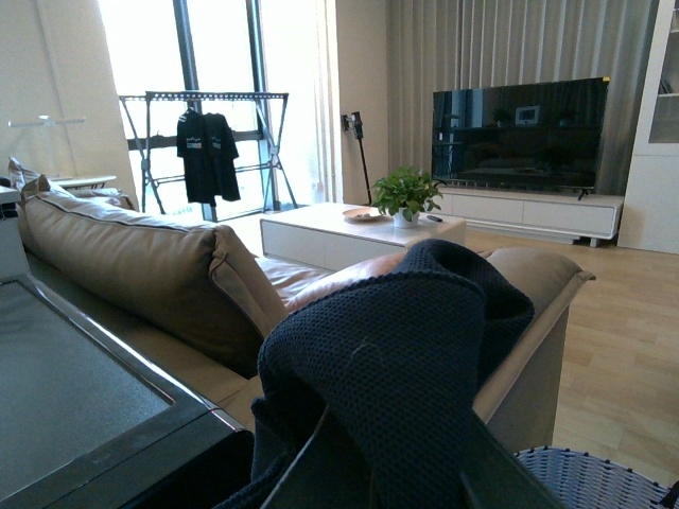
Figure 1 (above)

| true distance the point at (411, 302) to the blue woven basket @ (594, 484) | 90.9 centimeters. |
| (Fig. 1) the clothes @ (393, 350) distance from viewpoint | 6.4 centimeters. |
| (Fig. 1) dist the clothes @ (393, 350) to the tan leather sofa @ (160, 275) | 63.3 centimeters. |
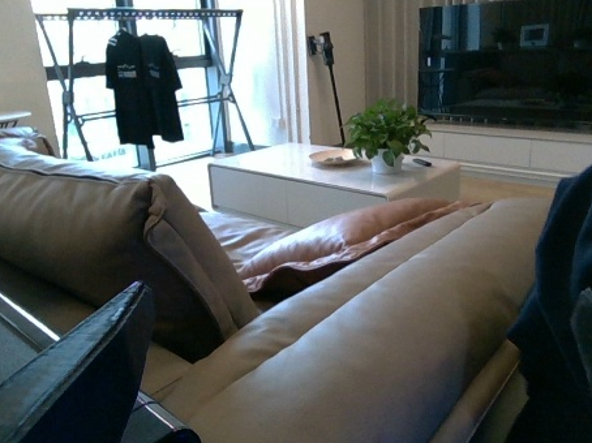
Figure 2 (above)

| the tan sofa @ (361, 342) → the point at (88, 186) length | 39.5 centimeters. |
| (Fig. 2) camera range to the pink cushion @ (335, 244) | 98.4 centimeters. |
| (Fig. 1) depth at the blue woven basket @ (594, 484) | 75.3 centimeters. |
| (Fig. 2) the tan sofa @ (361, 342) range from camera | 53.8 centimeters. |
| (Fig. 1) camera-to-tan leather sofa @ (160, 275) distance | 63.3 centimeters. |
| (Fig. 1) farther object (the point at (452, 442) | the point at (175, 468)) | The point at (175, 468). |
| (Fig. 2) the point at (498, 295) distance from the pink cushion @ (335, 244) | 36.7 centimeters. |
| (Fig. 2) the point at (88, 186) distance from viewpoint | 66.8 centimeters. |
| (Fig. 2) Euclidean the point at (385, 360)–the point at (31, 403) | 47.9 centimeters. |
